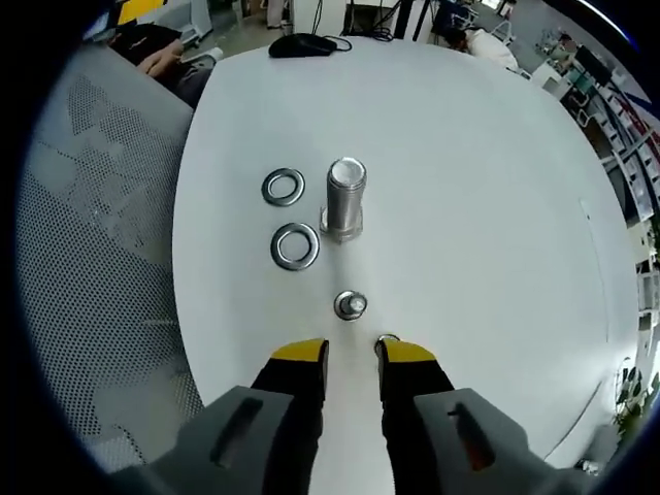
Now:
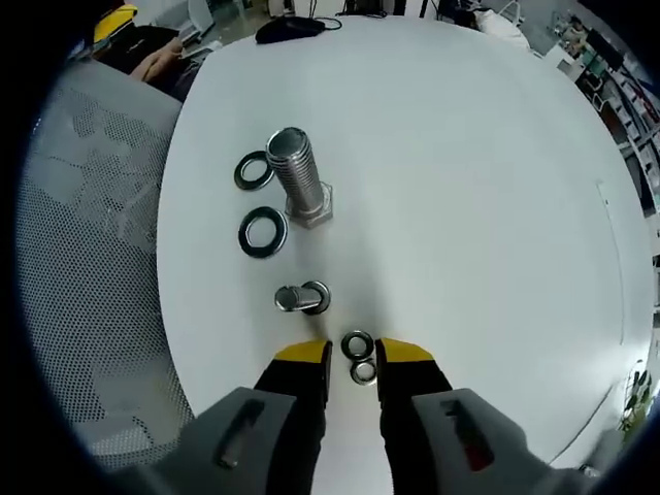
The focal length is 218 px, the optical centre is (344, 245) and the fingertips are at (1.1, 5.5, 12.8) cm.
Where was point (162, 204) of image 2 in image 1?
[177, 212]
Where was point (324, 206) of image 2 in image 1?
[356, 225]
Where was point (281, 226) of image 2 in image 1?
[313, 241]
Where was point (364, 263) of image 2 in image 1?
[384, 275]
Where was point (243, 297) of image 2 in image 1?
[276, 308]
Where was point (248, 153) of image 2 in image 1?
[273, 169]
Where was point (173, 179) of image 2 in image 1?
[189, 188]
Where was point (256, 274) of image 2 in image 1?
[288, 286]
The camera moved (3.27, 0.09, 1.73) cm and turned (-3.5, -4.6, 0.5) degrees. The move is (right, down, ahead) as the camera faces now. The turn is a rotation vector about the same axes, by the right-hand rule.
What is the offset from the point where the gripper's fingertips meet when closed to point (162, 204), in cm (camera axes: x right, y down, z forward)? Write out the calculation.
Match in image 1: (177, 212)
Lens distortion: too large to triangulate
Estimated depth: about 15.5 cm
Right of the camera: about -17.8 cm
Down from the camera: about -4.0 cm
From the fingertips = (right, down, depth) - fingertips = (-17.8, -4.0, 15.5) - (1.1, 5.5, 12.8) = (-18.9, -9.5, 2.7) cm
Is that point where the fingertips would close? no
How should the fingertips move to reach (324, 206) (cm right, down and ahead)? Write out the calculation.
Match in image 1: (356, 225)
Lens distortion: small
Without the rotation = (356, 225) rotated by (3.5, 4.6, -0.5) degrees = (374, 211)
Parallax in x = 374 - 324 = 50 px
Pixels from centre = 374 - 344 = 30 px
Depth = (focal length * move right - pixels from centre * move ahead) / parallax = (218 * 3.27 - 30 * 1.73) / 50 = (712.86 - 51.9) / 50 = 660.96 / 50 = 13.2 cm
Right of the camera = (x - centre x) * depth / focal length = (324 - 344) * 13.2 / 218 = -1.2 cm
Down from the camera = (y - centre y) * depth / focal length = (206 - 245) * 13.2 / 218 = -2.4 cm
From the fingertips = (right, down, depth) - fingertips = (-1.2, -2.4, 13.2) - (1.1, 5.5, 12.8) = (-2.3, -7.9, 0.4) cm
Is that point where the fingertips would close? no
